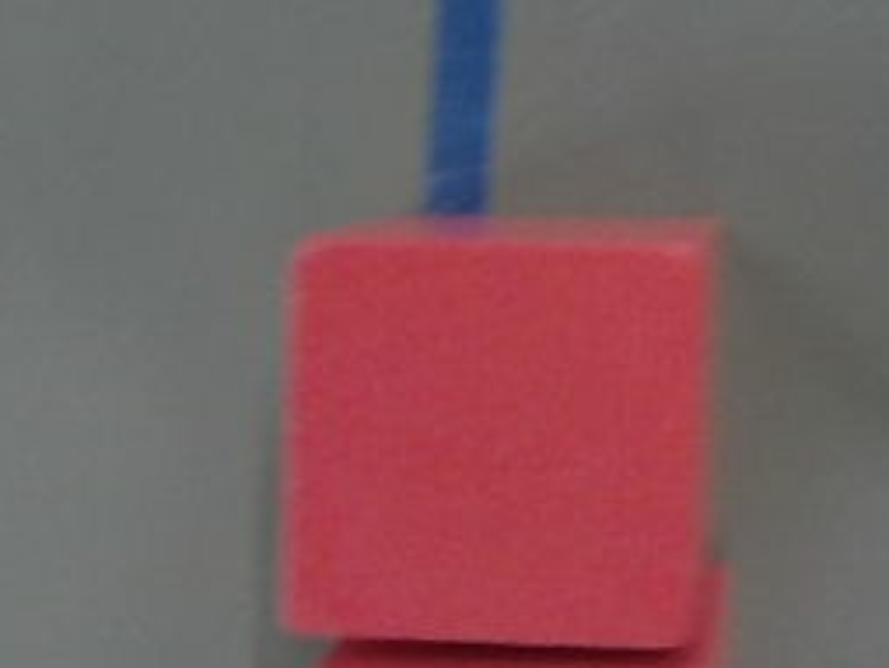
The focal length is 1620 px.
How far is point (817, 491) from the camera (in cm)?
25.9
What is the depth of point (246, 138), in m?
0.266
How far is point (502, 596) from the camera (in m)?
0.205
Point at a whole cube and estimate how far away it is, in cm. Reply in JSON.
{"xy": [495, 452], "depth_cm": 20.5}
